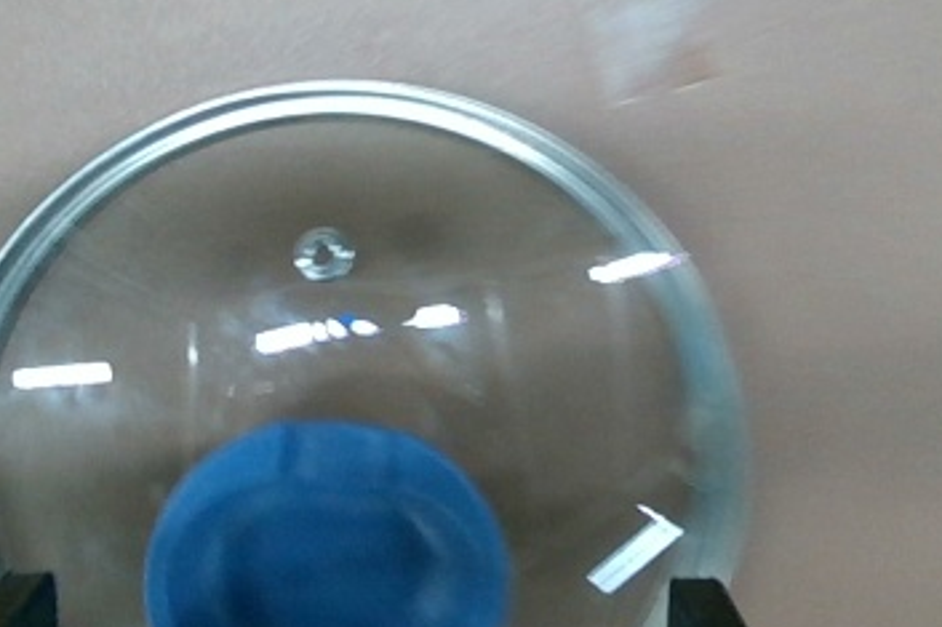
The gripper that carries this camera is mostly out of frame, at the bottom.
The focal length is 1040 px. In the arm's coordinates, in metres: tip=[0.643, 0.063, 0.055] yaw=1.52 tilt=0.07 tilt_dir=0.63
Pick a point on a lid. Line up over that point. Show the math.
Lid: pixel (345, 393)
Where the gripper would land: (370, 528)
Offset right in the image ≈ -0.006 m
Offset up in the image ≈ 0.013 m
Image right, in the arm's axes = (cos(yaw), sin(yaw)) = (cos(1.52), sin(1.52)) = (0.051, 0.999)
Image up, in the arm's axes = (-sin(yaw), cos(yaw)) = (-0.999, 0.051)
Move = offset right × image right + offset up × image up = -0.006 × (0.051, 0.999) + 0.013 × (-0.999, 0.051) = (-0.013, -0.005) m
Goal = tip + move = (0.643, 0.063) + (-0.013, -0.005) = (0.630, 0.058) m
Length of the move = √((-0.013)² + (-0.005)²) = 0.014 m
Lined up before the move (within 0.02 m)? 0.014 < 0.02, so yes
